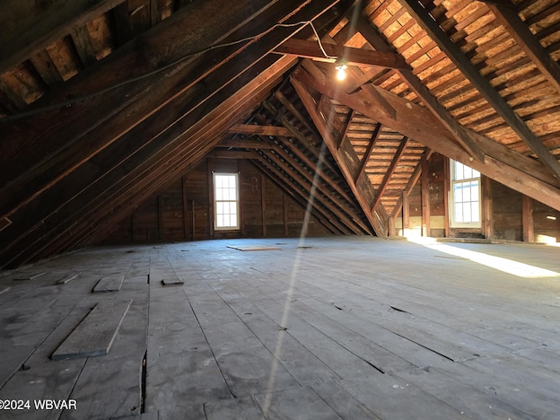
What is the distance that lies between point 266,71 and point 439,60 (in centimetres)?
218

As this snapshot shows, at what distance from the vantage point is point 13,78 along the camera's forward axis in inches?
55.4

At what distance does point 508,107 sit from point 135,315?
4502 mm

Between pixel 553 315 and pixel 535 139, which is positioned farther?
pixel 535 139

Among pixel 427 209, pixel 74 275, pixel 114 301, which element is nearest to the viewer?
pixel 114 301

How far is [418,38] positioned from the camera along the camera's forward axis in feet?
13.7

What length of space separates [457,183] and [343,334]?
7328 mm

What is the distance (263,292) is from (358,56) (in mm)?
3196

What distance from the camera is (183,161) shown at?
23.0 feet

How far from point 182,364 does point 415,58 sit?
4563mm

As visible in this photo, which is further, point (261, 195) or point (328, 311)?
point (261, 195)

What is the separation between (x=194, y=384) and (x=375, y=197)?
7.12m

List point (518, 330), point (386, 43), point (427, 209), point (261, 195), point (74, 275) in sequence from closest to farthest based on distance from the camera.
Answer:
point (518, 330), point (74, 275), point (386, 43), point (427, 209), point (261, 195)

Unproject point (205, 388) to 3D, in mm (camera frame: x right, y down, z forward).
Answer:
(-252, 599, 1142)

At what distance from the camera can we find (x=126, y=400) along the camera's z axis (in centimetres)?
107

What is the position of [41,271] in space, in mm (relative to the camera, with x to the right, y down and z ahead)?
(-2824, 729, 4026)

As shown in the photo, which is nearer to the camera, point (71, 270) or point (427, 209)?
point (71, 270)

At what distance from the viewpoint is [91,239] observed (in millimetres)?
7800

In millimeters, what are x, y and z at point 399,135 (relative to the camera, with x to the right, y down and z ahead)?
(2392, -1496, 6747)

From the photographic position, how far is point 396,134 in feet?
22.0

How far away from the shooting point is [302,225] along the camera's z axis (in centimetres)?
1155

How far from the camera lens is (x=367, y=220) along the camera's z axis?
8.88 meters

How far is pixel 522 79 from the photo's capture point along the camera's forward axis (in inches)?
147
